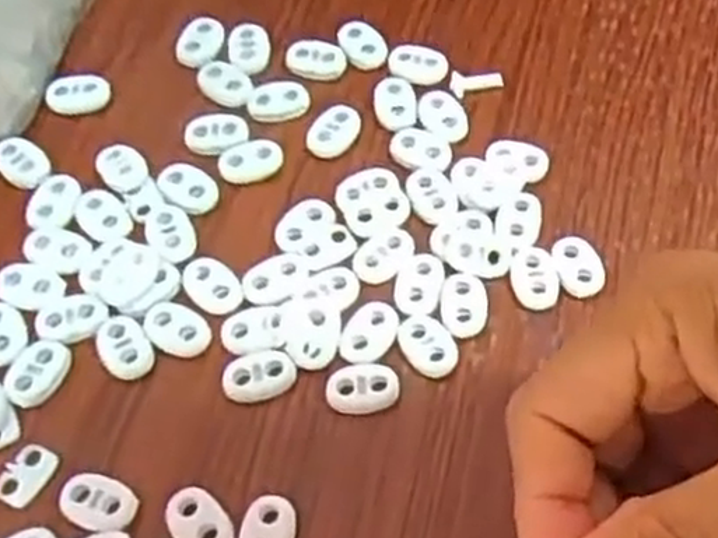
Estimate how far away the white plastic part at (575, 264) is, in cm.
33.5
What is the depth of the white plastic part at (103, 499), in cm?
29.2
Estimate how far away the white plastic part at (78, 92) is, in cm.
37.0
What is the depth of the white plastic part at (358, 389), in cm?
31.2
